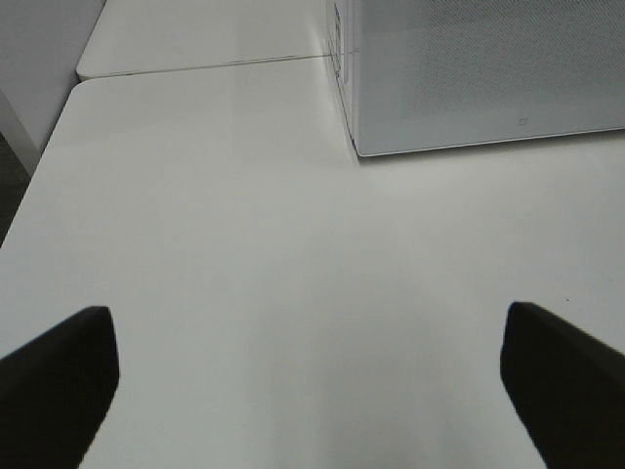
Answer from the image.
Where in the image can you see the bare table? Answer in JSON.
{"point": [245, 245]}
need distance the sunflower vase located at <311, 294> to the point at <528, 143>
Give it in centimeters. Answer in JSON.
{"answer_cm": null}
